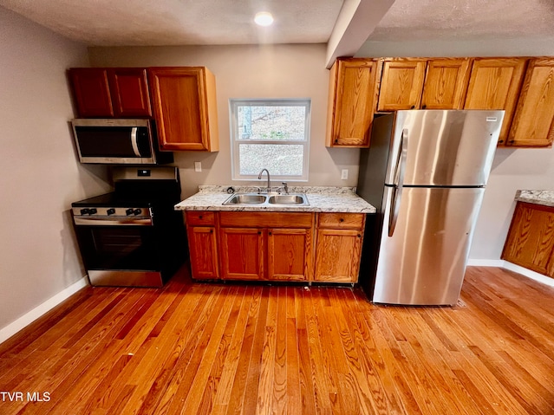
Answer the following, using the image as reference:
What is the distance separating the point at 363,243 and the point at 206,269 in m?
1.67

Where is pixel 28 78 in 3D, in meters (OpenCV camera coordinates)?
(-2.03, -1.05, 1.82)

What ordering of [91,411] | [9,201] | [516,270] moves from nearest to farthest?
1. [91,411]
2. [9,201]
3. [516,270]

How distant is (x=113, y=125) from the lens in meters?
2.16

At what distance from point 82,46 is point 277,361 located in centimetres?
350

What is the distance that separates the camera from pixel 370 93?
2.09 metres

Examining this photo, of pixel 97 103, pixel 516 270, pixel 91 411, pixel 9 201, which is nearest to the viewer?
pixel 91 411

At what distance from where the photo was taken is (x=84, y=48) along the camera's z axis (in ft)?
7.71

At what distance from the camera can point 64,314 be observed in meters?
1.97

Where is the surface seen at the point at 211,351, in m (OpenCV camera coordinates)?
(-0.48, 1.05, 1.62)

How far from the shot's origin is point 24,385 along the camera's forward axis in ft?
4.52

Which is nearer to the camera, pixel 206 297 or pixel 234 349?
pixel 234 349

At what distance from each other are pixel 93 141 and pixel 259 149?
1675 millimetres

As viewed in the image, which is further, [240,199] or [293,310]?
[240,199]

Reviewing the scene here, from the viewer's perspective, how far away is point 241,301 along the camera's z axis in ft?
7.11

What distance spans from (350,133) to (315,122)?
1.58ft

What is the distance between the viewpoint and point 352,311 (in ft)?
6.70

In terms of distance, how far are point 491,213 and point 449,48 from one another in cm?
190

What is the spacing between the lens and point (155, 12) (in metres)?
1.76

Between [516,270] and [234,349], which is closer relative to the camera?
[234,349]

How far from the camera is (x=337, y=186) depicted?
2.67 metres

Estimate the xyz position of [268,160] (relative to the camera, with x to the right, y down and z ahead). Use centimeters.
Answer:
(-10, -57, 271)

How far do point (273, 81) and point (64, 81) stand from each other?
2.02 meters
